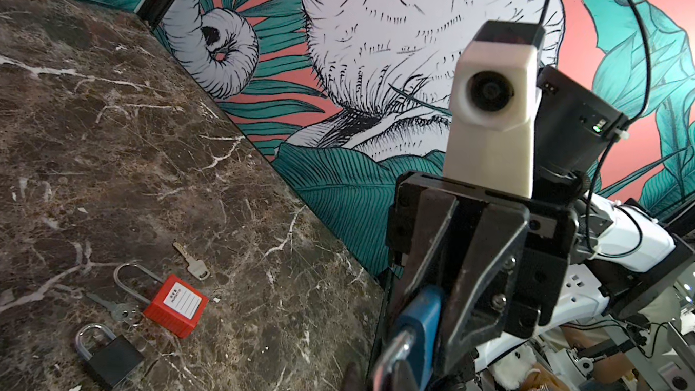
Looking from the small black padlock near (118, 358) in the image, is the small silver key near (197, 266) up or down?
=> Up.
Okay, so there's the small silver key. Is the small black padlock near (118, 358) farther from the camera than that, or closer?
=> Closer.
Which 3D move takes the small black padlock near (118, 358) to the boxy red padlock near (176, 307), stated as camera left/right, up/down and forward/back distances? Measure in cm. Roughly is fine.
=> Right by 2 centimetres, then up by 2 centimetres, then forward by 5 centimetres.
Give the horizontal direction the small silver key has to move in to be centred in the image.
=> Right.
